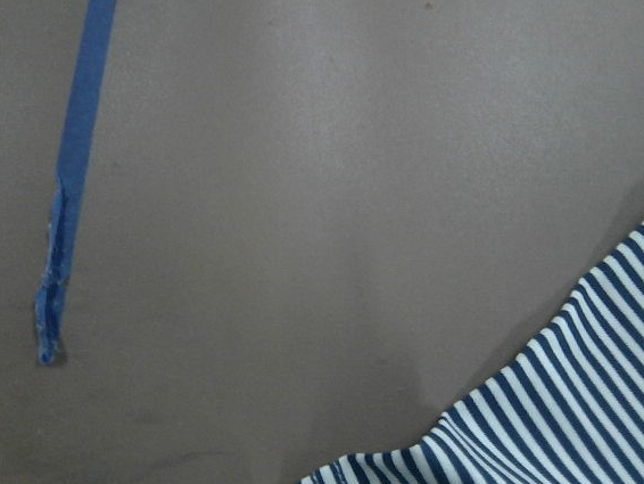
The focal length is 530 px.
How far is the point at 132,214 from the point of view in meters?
0.177

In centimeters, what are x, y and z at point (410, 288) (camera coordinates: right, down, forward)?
(3.0, 1.6, 18.0)

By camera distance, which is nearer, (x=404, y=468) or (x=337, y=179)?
(x=404, y=468)

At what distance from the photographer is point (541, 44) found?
0.675 ft

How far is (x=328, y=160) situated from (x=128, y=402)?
10.3 cm

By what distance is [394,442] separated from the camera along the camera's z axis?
6.64 inches

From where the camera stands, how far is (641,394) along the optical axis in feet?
0.576

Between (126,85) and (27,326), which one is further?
(126,85)

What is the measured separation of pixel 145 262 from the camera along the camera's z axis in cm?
17.4

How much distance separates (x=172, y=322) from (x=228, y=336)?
1.8 cm

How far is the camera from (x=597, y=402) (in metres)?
0.174

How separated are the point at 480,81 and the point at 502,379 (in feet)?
0.359

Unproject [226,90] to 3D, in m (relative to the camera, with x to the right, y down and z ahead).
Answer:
(-0.034, -0.054, 0.190)

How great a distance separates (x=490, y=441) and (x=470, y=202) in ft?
0.263

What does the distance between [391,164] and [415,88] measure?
0.032 meters

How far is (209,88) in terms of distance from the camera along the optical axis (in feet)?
0.620

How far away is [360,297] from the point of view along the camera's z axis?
0.178m

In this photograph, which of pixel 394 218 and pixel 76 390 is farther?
pixel 394 218

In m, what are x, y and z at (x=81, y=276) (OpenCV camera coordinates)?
(-0.077, 0.011, 0.171)

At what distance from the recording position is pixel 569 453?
17.0 centimetres

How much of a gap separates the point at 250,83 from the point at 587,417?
6.36 inches
